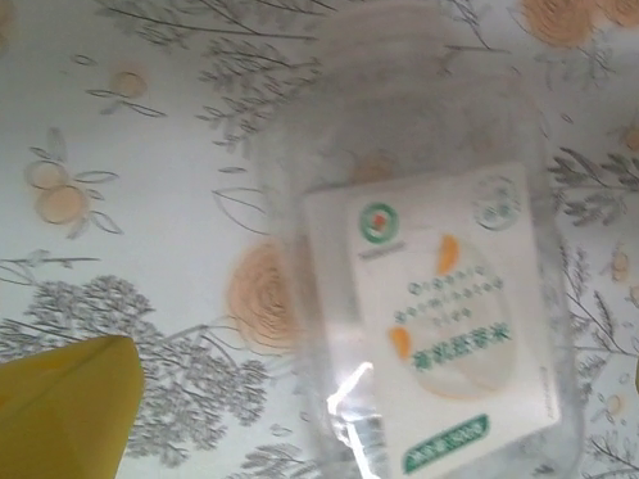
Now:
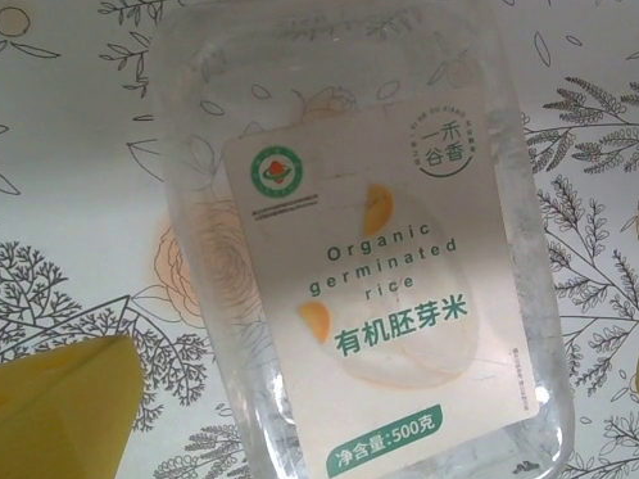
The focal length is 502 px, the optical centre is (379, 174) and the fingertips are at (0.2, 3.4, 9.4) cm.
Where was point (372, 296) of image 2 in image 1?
[441, 323]
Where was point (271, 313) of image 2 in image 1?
[368, 336]
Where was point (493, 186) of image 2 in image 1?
[531, 238]
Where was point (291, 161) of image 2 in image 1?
[389, 215]
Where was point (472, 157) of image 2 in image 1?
[517, 215]
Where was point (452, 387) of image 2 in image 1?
[496, 399]
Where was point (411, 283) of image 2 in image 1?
[469, 313]
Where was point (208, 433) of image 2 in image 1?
[262, 451]
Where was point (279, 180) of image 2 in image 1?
[379, 229]
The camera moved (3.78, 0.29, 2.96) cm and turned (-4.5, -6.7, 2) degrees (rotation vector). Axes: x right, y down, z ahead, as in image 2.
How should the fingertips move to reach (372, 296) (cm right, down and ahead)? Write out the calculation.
In image 1: (441, 323)
Lens distortion: small
With the camera's turn undone = (441, 323) rotated by (4.5, 6.7, -2) degrees = (504, 280)
Parallax in x = 504 - 372 = 132 px
Pixels from centre = 504 - 379 = 125 px
Depth = (focal length * move right - pixels from centre * move ahead) / parallax = (502 * 3.78 - 125 * 2.96) / 132 = (1897.56 - 370) / 132 = 1527.56 / 132 = 11.6 cm
Right of the camera = (x - centre x) * depth / focal length = (372 - 379) * 11.6 / 502 = -0.2 cm
Down from the camera = (y - centre y) * depth / focal length = (296 - 174) * 11.6 / 502 = 2.8 cm
Offset = (right, down, depth) - fingertips = (-0.2, 2.8, 11.6) - (0.2, 3.4, 9.4) = (-0.4, -0.6, 2.2) cm
If I closed now, would that point be between the fingertips? no
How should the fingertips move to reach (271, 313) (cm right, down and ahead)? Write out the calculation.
In image 1: (368, 336)
Lens distortion: small
With the camera's turn undone = (368, 336) rotated by (4.5, 6.7, -2) degrees = (431, 293)
Parallax in x = 431 - 271 = 160 px
Pixels from centre = 431 - 379 = 52 px
Depth = (focal length * move right - pixels from centre * move ahead) / parallax = (502 * 3.78 - 52 * 2.96) / 160 = (1897.56 - 153.92) / 160 = 1743.64 / 160 = 10.9 cm
Right of the camera = (x - centre x) * depth / focal length = (271 - 379) * 10.9 / 502 = -2.3 cm
Down from the camera = (y - centre y) * depth / focal length = (313 - 174) * 10.9 / 502 = 3.0 cm
Offset = (right, down, depth) - fingertips = (-2.3, 3.0, 10.9) - (0.2, 3.4, 9.4) = (-2.5, -0.4, 1.5) cm
If I closed now, would that point be between the fingertips? no
